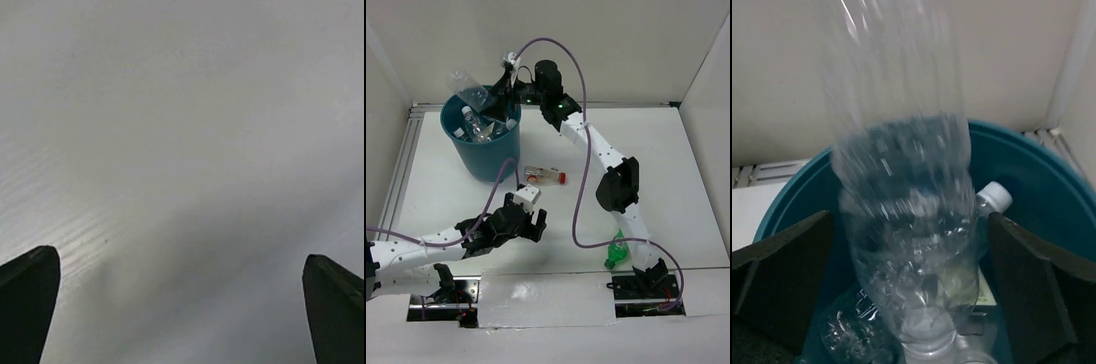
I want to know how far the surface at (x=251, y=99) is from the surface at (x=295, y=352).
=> 137 mm
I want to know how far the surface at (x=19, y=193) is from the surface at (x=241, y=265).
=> 119 mm
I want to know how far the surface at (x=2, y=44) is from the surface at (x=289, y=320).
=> 209 mm
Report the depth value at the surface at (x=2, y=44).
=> 259 mm
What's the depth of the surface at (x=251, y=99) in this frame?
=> 266 mm
